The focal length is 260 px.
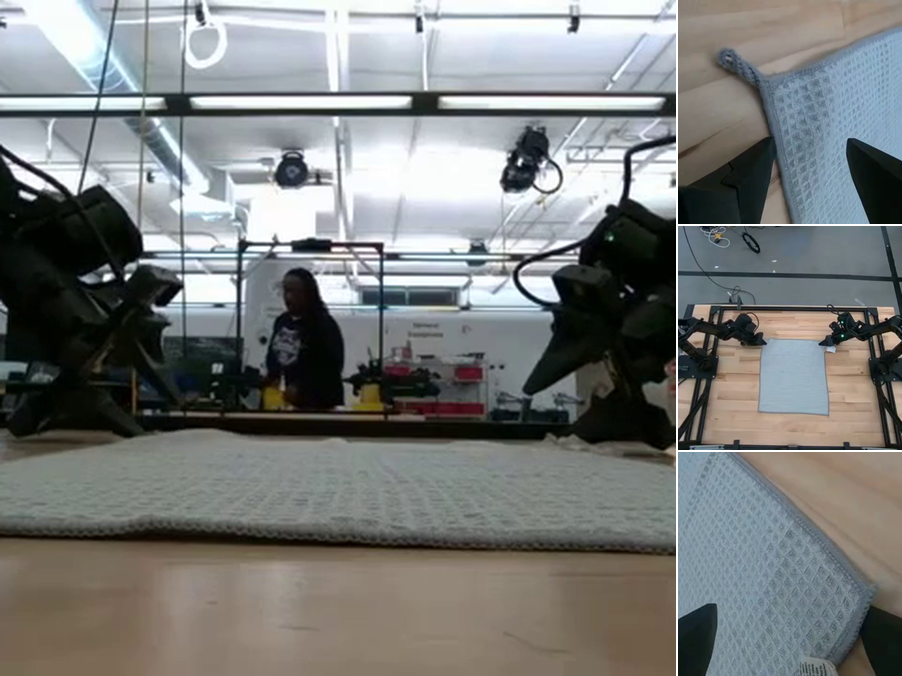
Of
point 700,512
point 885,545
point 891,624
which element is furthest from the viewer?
point 700,512

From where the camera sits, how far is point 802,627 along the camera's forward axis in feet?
0.434

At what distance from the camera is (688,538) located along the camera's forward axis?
0.229 meters

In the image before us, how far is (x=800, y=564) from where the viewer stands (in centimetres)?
13.8

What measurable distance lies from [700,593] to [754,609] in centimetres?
6.6

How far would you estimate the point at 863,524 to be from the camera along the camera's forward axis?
0.117 m

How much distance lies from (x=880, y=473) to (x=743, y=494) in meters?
0.096

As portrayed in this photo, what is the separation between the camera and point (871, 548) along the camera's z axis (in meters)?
0.114

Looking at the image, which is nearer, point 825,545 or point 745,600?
point 825,545

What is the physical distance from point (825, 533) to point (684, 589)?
0.147 m

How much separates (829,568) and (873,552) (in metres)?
0.022

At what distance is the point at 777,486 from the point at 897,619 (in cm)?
10.3

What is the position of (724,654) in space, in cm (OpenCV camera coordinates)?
(-4.4, 6.1, 17.2)

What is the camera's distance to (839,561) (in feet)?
0.402

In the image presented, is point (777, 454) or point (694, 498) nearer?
point (777, 454)

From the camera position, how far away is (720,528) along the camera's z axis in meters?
0.194

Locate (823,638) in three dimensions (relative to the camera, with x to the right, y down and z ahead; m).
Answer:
(0.015, 0.035, 0.123)

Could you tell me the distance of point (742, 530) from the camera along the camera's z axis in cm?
17.5

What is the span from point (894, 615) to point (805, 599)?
4.4 centimetres

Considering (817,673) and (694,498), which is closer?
(817,673)

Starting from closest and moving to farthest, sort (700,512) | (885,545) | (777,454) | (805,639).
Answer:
(885,545), (805,639), (777,454), (700,512)

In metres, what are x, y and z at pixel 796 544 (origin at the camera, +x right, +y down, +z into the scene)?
(0.003, -0.011, 0.142)

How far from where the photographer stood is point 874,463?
0.118 m
